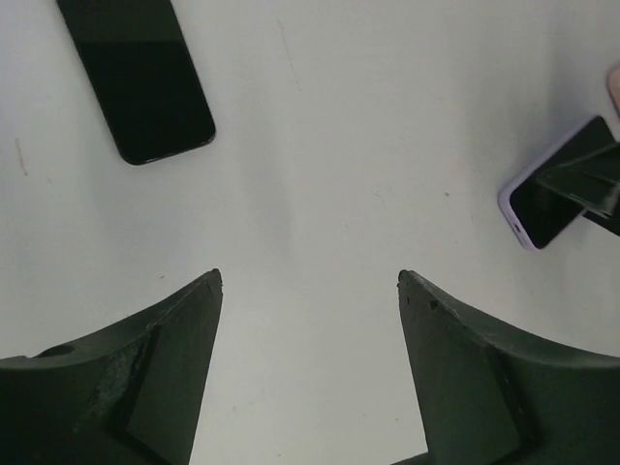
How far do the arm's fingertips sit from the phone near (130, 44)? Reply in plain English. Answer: My estimate: 22.7 cm.
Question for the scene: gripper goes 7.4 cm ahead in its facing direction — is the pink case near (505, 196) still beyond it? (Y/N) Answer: Y
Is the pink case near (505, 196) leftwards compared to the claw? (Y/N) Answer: N
